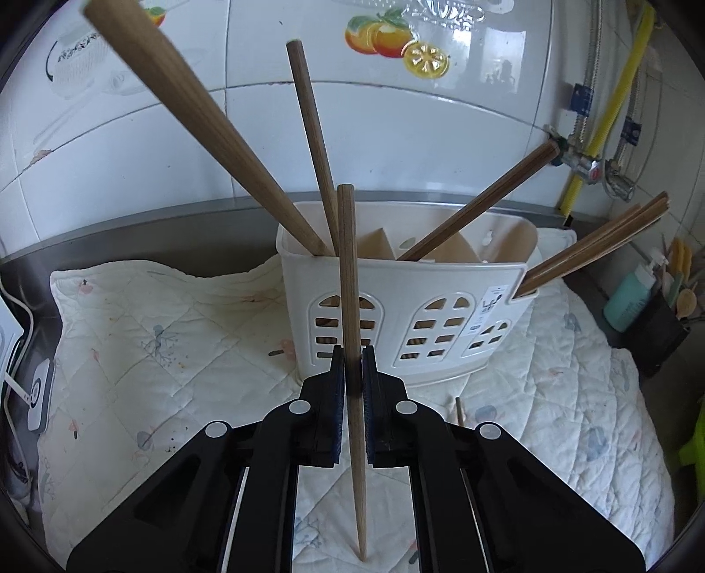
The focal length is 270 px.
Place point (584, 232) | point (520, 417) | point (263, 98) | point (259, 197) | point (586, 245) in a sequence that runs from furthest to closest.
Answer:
point (584, 232) → point (520, 417) → point (263, 98) → point (586, 245) → point (259, 197)

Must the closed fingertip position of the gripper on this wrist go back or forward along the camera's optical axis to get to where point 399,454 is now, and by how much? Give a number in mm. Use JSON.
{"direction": "back", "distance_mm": 64}

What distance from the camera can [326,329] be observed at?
16.9 cm

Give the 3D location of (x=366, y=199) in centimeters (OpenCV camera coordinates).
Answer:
(1.1, -8.5, 26.1)

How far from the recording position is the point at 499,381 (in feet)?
0.780

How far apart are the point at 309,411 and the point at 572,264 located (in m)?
0.203

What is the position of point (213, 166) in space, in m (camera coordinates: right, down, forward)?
(-0.133, -0.111, 0.212)

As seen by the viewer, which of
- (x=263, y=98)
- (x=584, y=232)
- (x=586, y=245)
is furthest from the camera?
(x=584, y=232)

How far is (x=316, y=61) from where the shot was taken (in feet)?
0.553

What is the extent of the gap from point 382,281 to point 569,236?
37.7 centimetres

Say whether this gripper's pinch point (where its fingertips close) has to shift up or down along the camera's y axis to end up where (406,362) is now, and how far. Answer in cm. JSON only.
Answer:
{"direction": "down", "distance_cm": 2.5}

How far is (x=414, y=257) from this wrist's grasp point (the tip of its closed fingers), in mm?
60

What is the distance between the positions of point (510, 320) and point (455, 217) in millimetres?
130

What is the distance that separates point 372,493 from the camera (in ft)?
0.521

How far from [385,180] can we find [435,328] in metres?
0.164

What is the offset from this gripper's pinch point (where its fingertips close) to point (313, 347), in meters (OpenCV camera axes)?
(-0.028, 0.009, 0.053)

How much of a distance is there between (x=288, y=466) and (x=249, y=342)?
0.214 metres

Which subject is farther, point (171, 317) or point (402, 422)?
point (171, 317)

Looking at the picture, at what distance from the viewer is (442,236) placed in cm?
12.7

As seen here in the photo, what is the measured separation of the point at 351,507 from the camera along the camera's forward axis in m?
0.149

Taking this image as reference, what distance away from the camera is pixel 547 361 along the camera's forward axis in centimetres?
25.6

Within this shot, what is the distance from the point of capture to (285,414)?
7.5 centimetres

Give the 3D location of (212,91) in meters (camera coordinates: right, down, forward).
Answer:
(-0.122, -0.166, 0.164)

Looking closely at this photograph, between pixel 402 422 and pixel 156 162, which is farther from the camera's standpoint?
pixel 156 162

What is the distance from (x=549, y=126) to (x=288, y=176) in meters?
0.326

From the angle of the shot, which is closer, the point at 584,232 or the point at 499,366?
the point at 499,366

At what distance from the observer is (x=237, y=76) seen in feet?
0.529
